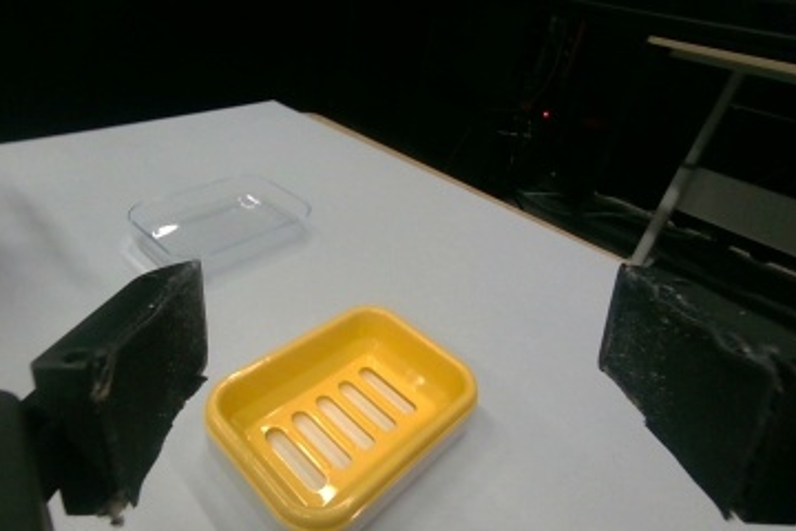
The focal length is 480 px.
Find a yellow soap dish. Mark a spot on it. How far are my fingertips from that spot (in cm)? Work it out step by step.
Where the fingertips would meet: at (393, 293), depth ~ 11.2 cm
Yellow soap dish: at (330, 417), depth ~ 26.3 cm
Ahead = object depth - fingertip depth = 26.3 - 11.2 = 15.1 cm
Right of the fingertips ~ -2.2 cm
Down from the fingertips ~ 7.7 cm
Total distance = sqrt(ahead**2 + right**2 + down**2) = sqrt(15.1**2 + (-2.2)**2 + 7.7**2) = 17.1 cm
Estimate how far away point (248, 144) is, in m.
0.591
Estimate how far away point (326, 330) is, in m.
0.283
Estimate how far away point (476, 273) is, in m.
0.418
